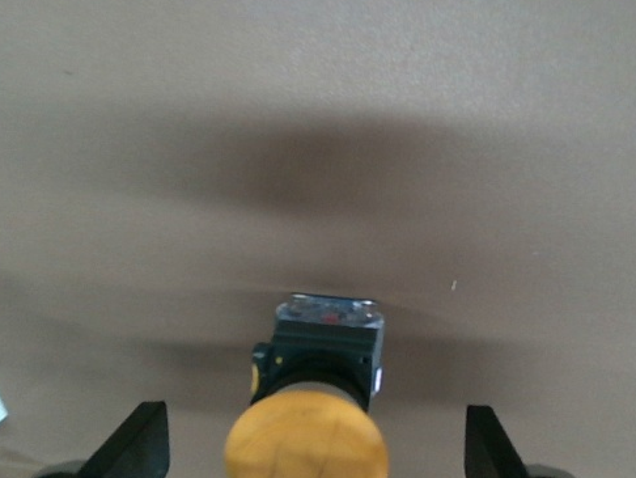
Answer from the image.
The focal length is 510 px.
Q1. depth from camera for the surface at (x=227, y=190)
I need it in metres. Return JSON.
A1. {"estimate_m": 0.178}

Q2. Are the camera and the surface at (x=110, y=76) separated by more than 0.3 metres? Return JSON.
A2. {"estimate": false}

Q3. Tell me the distance from the camera to the surface at (x=492, y=89). I need it in metres. Return JSON.
A3. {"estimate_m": 0.161}

Q4. What's the depth to the surface at (x=504, y=7), in metres? Return JSON.
A4. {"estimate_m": 0.155}

Q5. I'd like to know the distance between the surface at (x=110, y=76) and the surface at (x=505, y=131). I need it in metres. Return JSON.
A5. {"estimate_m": 0.133}

Q6. Depth of the surface at (x=521, y=16) from the viewer, in metres? Return JSON.
A6. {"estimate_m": 0.155}

Q7. How far is the surface at (x=505, y=131) from where the picture was taken, in metres? Return JSON.
A7. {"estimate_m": 0.164}

